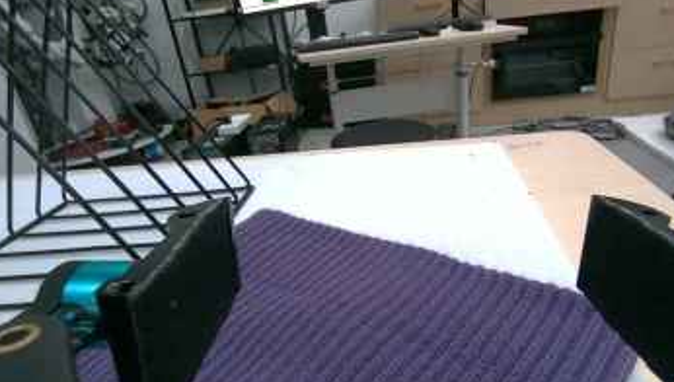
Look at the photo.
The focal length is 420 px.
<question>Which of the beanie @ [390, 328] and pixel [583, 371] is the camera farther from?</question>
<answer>beanie @ [390, 328]</answer>
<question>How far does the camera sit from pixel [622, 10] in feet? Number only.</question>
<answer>7.3</answer>
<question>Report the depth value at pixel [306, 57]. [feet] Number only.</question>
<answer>4.8</answer>
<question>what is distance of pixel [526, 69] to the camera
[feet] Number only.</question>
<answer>8.2</answer>
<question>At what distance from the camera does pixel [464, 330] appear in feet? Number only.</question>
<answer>0.6</answer>
